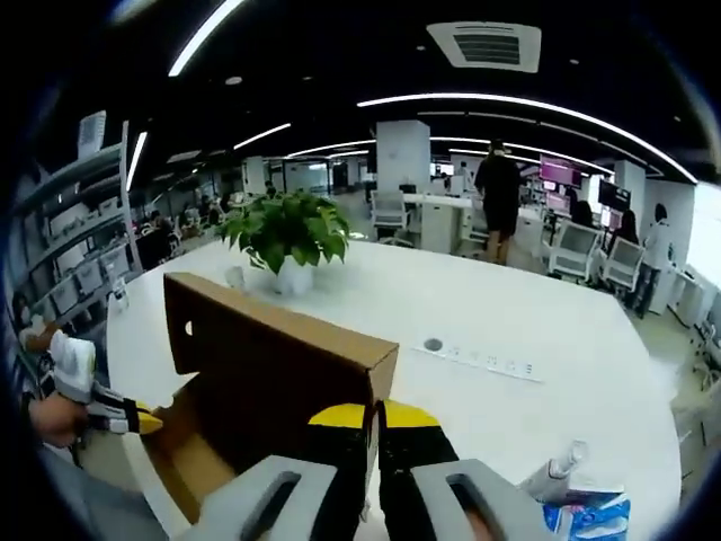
Q1. what is distance of the spot at <355, 307> to the camera
A1. 0.63 metres.

Q2. Checking: how far is the spot at <432, 88> from my camera right now?
A2. 2.77 metres.

Q3. How far does the camera sit from the spot at <362, 148>?
A3. 5.32 metres.

Q4. Length of the straight line joining the spot at <382, 212> and the spot at <506, 374>?
A4. 3.14 metres.

Q5. Compared with the spot at <339, 179>, is the spot at <506, 374> farther from the camera? Answer yes or no.
A5. No.

Q6. Depth order question: does the spot at <475, 274> come after the spot at <382, 212> going away from the camera? Answer yes or no.
A6. No.

Q7. The spot at <339, 179> and the spot at <362, 148>: distance?
A7. 1.04 metres.

Q8. how far away is the spot at <432, 88> from the spot at <475, 274>
A8. 3.82 metres.

